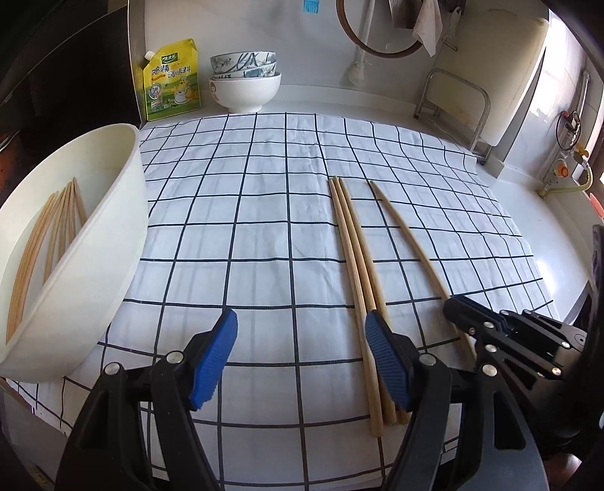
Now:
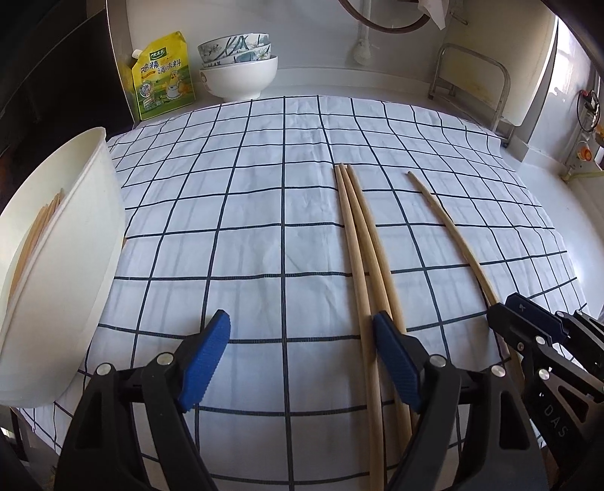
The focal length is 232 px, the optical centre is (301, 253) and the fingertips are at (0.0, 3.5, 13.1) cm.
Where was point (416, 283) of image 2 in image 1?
[393, 270]
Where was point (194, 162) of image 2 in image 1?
[207, 166]
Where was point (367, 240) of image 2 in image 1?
[355, 238]
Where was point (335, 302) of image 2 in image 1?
[331, 280]
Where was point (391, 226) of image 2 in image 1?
[373, 228]
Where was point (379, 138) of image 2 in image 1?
[367, 155]
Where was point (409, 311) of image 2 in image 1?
[387, 290]
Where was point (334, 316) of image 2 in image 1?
[330, 290]
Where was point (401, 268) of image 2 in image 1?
[381, 259]
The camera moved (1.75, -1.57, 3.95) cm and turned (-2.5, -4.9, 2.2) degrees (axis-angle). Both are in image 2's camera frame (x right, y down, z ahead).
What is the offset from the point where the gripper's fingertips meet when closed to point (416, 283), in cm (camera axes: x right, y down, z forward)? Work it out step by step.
Same point in image 1: (393, 270)
Lens distortion: small
Without the rotation = (393, 270) rotated by (2.5, 4.9, -2.2) degrees = (417, 256)
Parallax in y = 256 - 283 = -27 px
Pixels from centre = 256 - 253 = 3 px
Depth = (focal length × move down - pixels from centre × move ahead) / parallax = (232 × (-1.57) - 3 × 3.95) / (-27) = (-364.24 - 11.85) / (-27) = -376.09 / (-27) = 13.9 cm
Right of the camera ≈ 7.7 cm
Down from the camera ≈ 2.0 cm
Offset = (right, down, depth) - fingertips = (7.7, 2.0, 13.9) - (0.0, 3.5, 13.1) = (7.7, -1.5, 0.8) cm
If I closed now, would that point be between the fingertips? no
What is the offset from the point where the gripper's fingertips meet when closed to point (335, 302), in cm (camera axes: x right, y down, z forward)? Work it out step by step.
Same point in image 1: (331, 280)
Lens distortion: small
Without the rotation = (331, 280) rotated by (2.5, 4.9, -2.2) degrees = (352, 269)
Parallax in y = 269 - 302 = -33 px
Pixels from centre = 269 - 253 = 16 px
Depth = (focal length × move down - pixels from centre × move ahead) / parallax = (232 × (-1.57) - 16 × 3.95) / (-33) = (-364.24 - 63.2) / (-33) = -427.44 / (-33) = 13.0 cm
Right of the camera = (x - centre x) × depth / focal length = (335 - 301) × 13.0 / 232 = 1.9 cm
Down from the camera = (y - centre y) × depth / focal length = (302 - 253) × 13.0 / 232 = 2.7 cm
Offset = (right, down, depth) - fingertips = (1.9, 2.7, 13.0) - (0.0, 3.5, 13.1) = (1.9, -0.8, -0.1) cm
If I closed now, would that point be between the fingertips? yes
